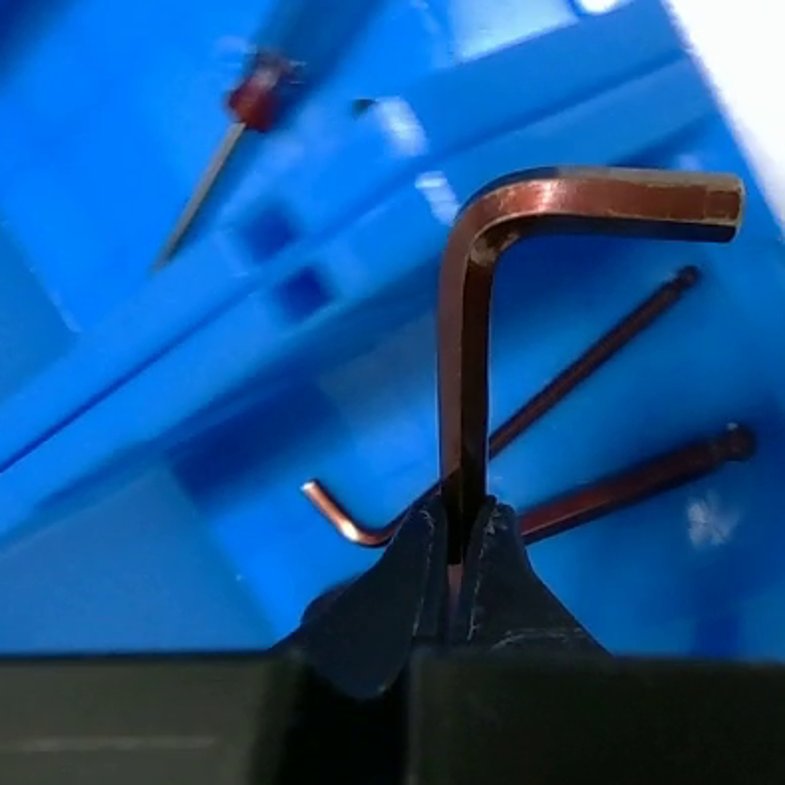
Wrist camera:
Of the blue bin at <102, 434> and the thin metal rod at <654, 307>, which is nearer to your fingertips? Nearer: the blue bin
